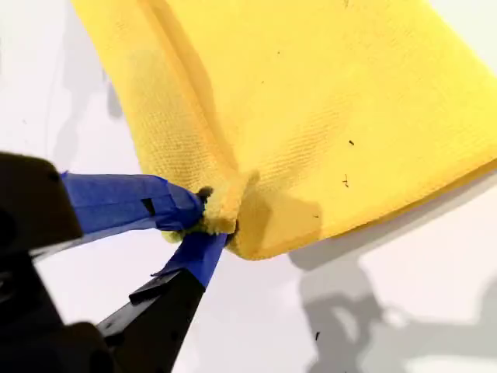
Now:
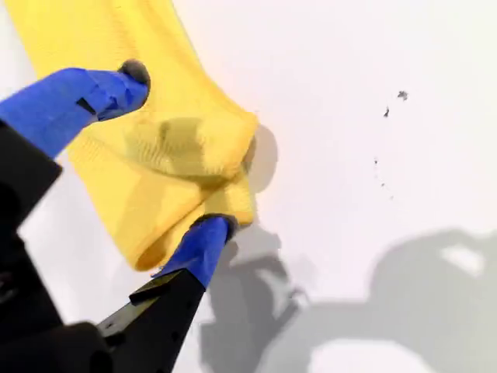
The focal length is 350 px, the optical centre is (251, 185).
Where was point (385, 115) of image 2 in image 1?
out of view
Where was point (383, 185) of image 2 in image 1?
out of view
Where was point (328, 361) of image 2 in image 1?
out of view
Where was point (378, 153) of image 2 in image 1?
out of view
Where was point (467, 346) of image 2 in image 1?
out of view
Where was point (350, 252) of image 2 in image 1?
out of view
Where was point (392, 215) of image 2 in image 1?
out of view
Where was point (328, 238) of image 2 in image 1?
out of view
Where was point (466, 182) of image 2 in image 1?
out of view
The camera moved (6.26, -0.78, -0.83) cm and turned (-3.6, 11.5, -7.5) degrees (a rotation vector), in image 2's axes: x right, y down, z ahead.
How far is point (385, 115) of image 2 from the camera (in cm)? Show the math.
Match in image 1: out of view, so can't triangulate
Depth by eye ~ 14.7 cm
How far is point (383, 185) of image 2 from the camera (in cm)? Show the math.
Match in image 1: out of view, so can't triangulate
Depth by eye ~ 14.9 cm
